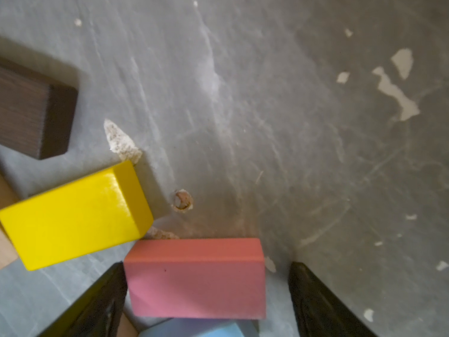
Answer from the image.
**Question:** Turn the image a quarter turn counterclockwise. Which of the yellow block at pixel (76, 217) or the pink block at pixel (196, 278) would then be further left?
**Answer:** the yellow block

**Question:** Which direction, left or right, is a sideways-moving arm going if it passes over the pink block at pixel (196, 278) before the yellow block at pixel (76, 217)?
**Answer:** left

**Question:** An arm moving in from the image's left side grabs the first object it reaches horizontally. Which is it, the pink block at pixel (196, 278) or the yellow block at pixel (76, 217)?
**Answer:** the yellow block

